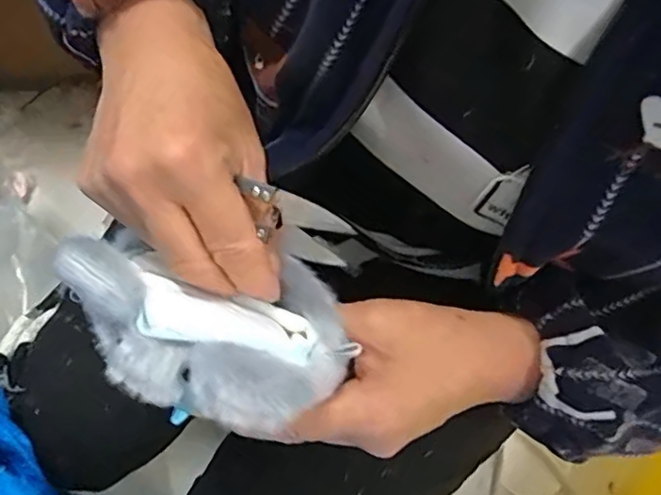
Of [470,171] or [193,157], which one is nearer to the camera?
[193,157]

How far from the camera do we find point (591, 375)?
0.854ft

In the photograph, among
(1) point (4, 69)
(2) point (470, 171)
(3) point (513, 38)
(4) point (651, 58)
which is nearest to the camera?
(4) point (651, 58)

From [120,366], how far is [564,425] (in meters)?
0.20

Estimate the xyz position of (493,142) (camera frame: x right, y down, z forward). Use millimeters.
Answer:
(65, -42, 239)

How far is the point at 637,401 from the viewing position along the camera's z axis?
0.26 m

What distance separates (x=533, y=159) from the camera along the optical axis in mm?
229

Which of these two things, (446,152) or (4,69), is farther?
(4,69)

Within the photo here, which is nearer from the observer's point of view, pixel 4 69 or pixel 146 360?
pixel 146 360

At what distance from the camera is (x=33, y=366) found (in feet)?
1.26

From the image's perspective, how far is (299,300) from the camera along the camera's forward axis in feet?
0.86

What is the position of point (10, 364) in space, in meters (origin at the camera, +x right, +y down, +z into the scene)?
(-0.215, 0.079, 0.401)

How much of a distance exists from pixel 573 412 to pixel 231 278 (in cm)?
16.4

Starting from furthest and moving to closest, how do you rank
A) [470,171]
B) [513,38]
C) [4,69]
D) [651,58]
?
[4,69]
[470,171]
[513,38]
[651,58]

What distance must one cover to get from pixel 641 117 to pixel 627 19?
33 millimetres

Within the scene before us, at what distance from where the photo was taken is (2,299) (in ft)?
1.89

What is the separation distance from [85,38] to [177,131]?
85 millimetres

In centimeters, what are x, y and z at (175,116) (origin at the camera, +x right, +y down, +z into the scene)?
(-5.7, -4.8, 22.0)

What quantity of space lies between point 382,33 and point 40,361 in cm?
30.2

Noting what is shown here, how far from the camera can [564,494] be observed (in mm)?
723

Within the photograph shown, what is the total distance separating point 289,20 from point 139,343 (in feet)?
0.49

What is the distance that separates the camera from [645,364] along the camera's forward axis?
267 millimetres

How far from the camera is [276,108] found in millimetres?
293
